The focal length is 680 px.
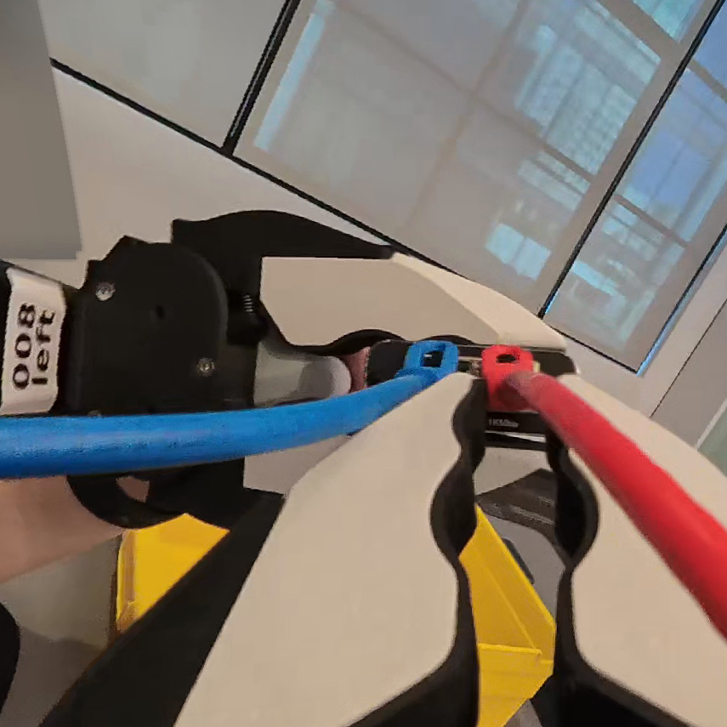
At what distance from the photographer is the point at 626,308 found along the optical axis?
11.216 ft

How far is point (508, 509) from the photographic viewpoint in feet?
9.966

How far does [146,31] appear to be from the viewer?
8.949ft

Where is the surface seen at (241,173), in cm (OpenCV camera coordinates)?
(-41.9, -71.0, 287.4)

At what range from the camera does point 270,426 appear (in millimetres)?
103

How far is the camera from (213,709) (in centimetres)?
7.0

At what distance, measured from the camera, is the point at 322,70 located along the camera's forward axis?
2841 mm

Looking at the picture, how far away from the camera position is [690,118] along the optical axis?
122.89 inches

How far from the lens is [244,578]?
0.283ft

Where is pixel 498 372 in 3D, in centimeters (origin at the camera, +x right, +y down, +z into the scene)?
(3.1, 0.2, 15.0)

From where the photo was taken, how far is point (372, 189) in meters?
3.025

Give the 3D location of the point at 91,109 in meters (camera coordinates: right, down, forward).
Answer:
(-0.877, -0.854, 2.734)
